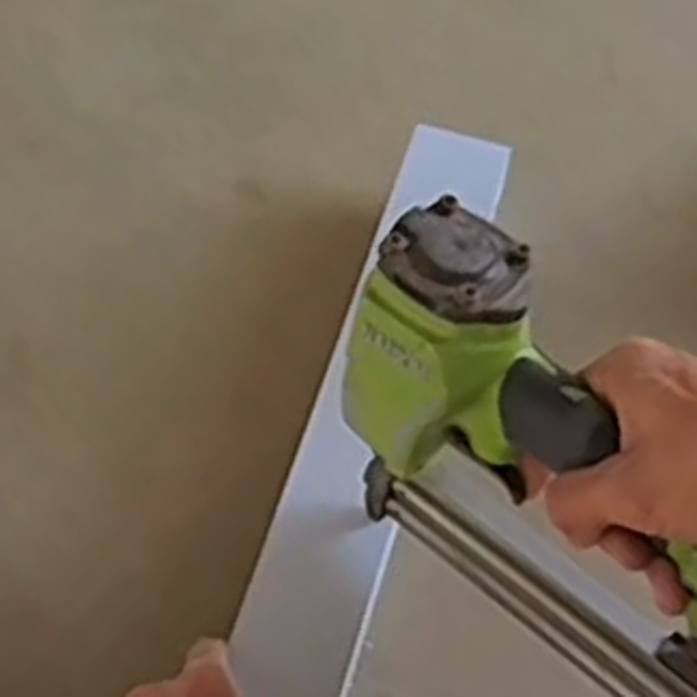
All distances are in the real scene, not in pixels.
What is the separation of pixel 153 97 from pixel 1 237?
122mm

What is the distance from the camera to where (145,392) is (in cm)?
68.5

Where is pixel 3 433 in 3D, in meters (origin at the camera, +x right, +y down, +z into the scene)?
(-0.180, 0.044, 0.673)

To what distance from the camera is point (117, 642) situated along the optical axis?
64.9 cm

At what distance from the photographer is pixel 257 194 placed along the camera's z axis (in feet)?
2.369

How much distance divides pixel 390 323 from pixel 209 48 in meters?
0.339

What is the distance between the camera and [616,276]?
0.717m

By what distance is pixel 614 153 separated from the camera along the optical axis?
2.482 ft

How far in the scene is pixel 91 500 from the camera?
666 mm

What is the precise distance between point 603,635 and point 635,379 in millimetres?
126

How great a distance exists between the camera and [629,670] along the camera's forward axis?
539 mm

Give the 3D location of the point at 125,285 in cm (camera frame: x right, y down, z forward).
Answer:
(-12.3, -3.5, 70.5)

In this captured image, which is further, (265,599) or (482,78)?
(482,78)

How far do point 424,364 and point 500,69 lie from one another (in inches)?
13.38

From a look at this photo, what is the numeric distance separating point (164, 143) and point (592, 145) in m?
0.254

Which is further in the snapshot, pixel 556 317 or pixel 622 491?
pixel 556 317

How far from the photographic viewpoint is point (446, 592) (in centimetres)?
64.6

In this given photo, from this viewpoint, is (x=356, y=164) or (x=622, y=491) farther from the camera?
(x=356, y=164)

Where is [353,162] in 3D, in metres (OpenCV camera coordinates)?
(0.003, -0.108, 0.735)

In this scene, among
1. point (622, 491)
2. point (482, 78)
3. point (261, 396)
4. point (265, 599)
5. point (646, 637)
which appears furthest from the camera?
point (482, 78)

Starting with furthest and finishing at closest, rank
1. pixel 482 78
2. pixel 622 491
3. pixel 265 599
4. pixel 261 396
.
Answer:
1. pixel 482 78
2. pixel 261 396
3. pixel 265 599
4. pixel 622 491

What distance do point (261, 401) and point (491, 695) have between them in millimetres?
190

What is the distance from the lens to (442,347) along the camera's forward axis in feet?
1.604
